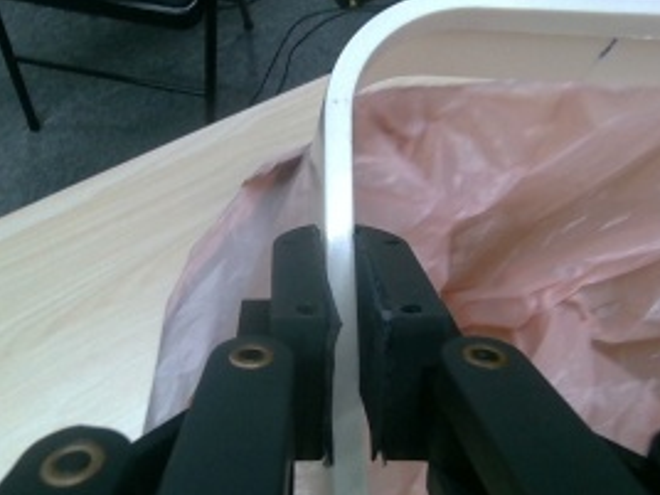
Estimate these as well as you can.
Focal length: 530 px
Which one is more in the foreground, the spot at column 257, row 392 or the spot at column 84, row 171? spot at column 257, row 392
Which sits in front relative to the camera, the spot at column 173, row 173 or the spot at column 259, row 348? spot at column 259, row 348
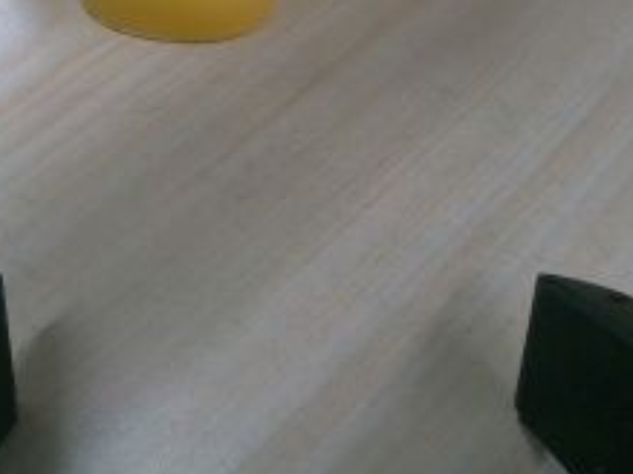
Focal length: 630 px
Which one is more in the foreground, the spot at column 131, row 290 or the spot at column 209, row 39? spot at column 131, row 290
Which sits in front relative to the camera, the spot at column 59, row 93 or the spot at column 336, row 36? spot at column 59, row 93
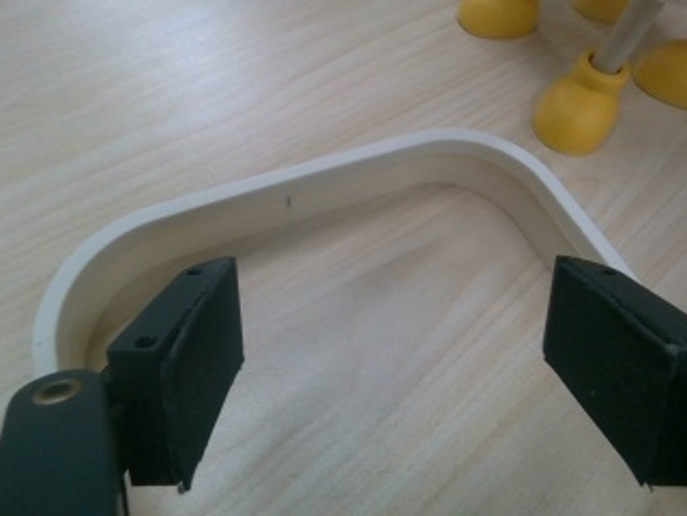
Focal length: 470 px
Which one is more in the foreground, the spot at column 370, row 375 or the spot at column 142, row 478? spot at column 142, row 478
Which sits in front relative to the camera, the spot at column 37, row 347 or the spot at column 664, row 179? spot at column 37, row 347
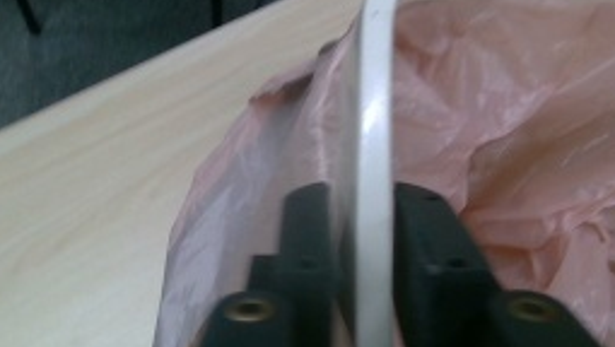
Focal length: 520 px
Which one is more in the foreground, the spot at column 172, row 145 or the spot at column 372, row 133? spot at column 372, row 133
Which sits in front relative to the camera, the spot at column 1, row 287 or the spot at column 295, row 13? spot at column 1, row 287
